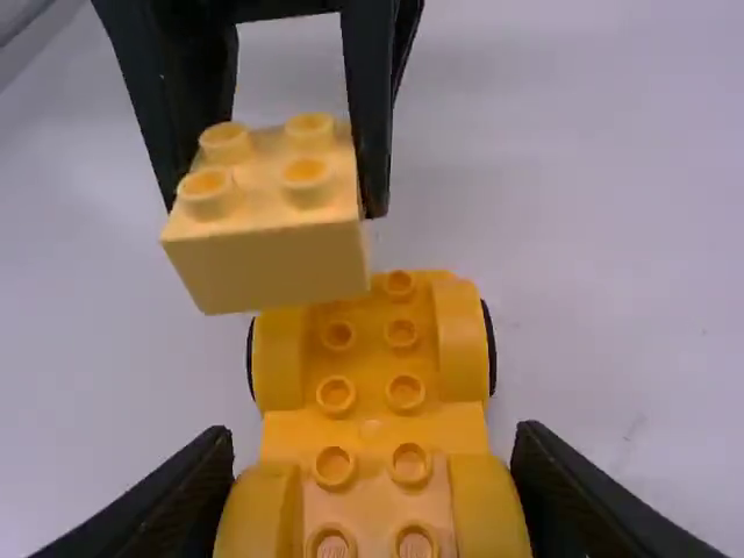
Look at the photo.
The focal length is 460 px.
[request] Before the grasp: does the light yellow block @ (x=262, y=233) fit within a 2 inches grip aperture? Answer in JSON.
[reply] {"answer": true}
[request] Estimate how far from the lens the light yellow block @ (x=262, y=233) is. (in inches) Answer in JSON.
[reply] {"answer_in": 3}
